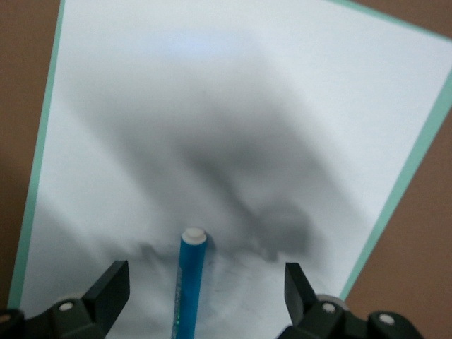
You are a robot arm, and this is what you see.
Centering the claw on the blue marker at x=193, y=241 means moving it 0.010 metres to the left and 0.016 metres up.
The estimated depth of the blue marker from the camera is 0.167 metres.
